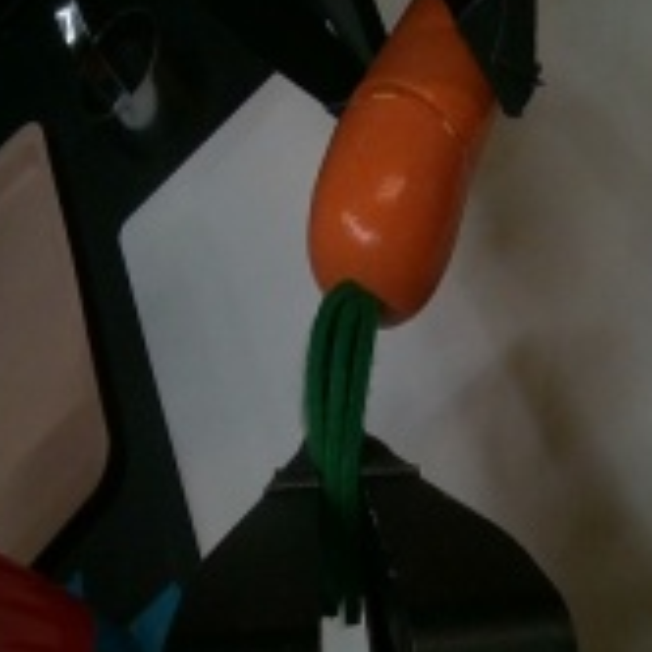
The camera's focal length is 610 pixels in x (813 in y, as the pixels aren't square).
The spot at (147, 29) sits 0.33 m from the camera.
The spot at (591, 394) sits 0.22 m from the camera.
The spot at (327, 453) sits 0.11 m from the camera.
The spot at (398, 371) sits 0.25 m from the camera.
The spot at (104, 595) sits 0.27 m from the camera.
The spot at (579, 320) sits 0.23 m from the camera.
